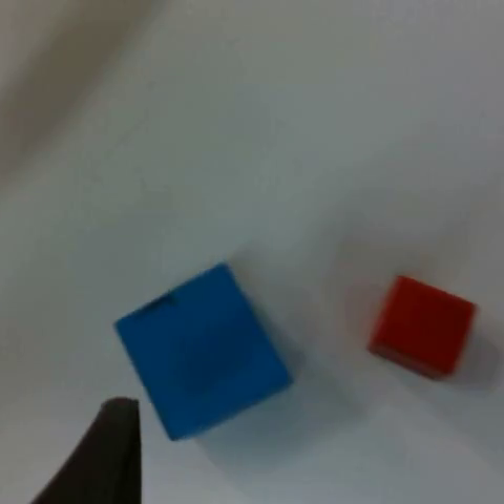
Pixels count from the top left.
Operator: Across, is the big blue cube at [202, 350] bigger than 6 centimetres? (Y/N)
Robot: N
Operator: Range to the red cube at [421, 324]? Answer in centimetres.
Robot: 23.7
Operator: What's the depth of the big blue cube at [202, 350] in this frame? Answer in centimetres.
Robot: 23.8
